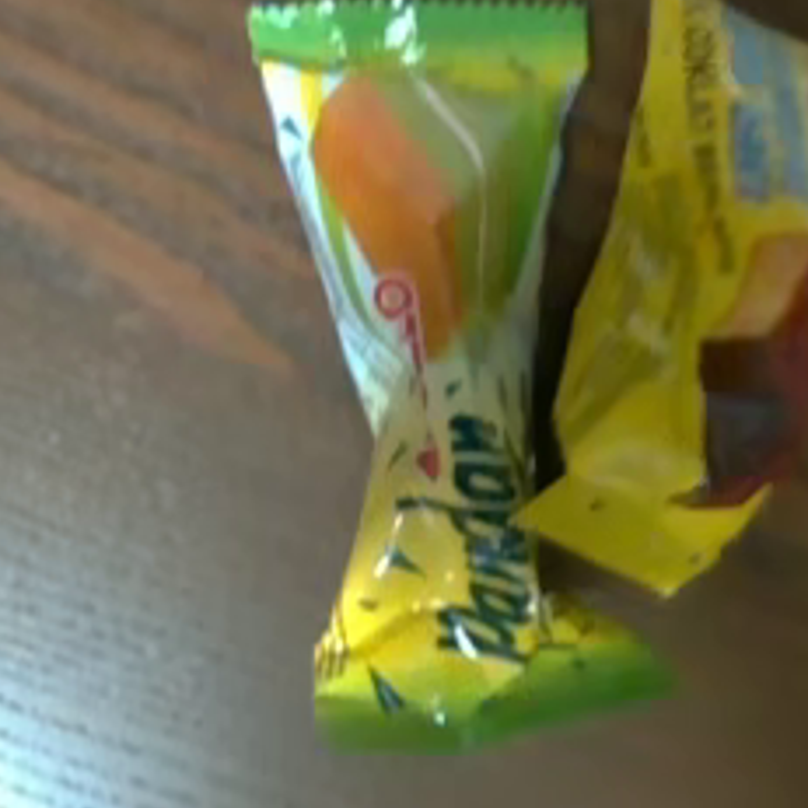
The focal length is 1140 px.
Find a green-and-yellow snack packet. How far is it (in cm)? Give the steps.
Position in the image: (414, 85)
Opposite edges: (422, 0), (494, 735)
Apparent size = √((494 − 422)² + (735 − 0)²) = 739 px
Real size ≈ 12.4 cm
Distance from the camera = focal length × real size ÷ apparent size = 1140 × 12.4 ÷ 739 = 19.1 cm
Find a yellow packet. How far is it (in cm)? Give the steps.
Position in the image: (694, 355)
Opposite edges: (638, 580), (769, 28)
Apparent size = √((769 − 638)² + (580 − 28)²) = 567 px
Real size ≈ 9.2 cm
Distance from the camera = focal length × real size ÷ apparent size = 1140 × 9.2 ÷ 567 = 18.5 cm
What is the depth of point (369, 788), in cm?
21.5
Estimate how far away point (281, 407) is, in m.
0.205
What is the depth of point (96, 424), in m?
0.201
